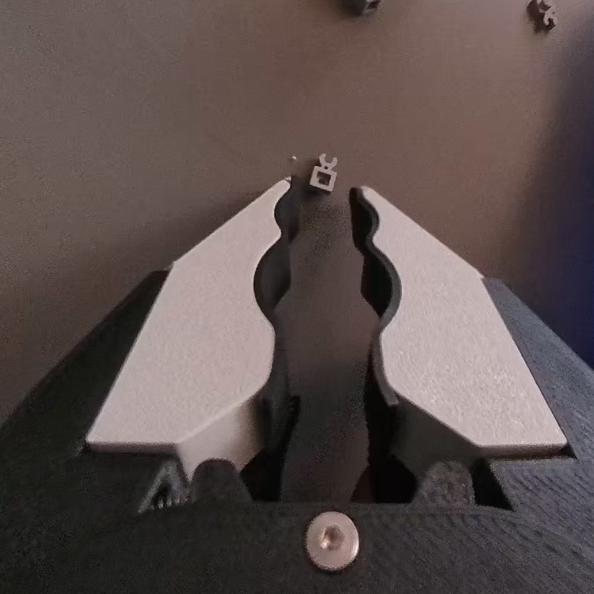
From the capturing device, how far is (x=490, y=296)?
89mm

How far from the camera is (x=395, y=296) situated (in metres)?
0.091

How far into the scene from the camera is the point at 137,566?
55 mm

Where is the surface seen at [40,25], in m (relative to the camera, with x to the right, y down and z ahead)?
(-0.084, -0.092, 0.145)

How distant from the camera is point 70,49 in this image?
5.77 inches

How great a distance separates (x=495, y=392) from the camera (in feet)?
0.239

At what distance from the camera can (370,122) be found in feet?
0.518

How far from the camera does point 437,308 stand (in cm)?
8.7

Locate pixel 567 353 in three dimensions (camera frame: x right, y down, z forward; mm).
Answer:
(48, 9, 78)

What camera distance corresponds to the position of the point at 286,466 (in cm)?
14.9

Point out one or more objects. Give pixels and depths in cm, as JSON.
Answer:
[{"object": "grey counter", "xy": [85, 52], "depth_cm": 14.7}]
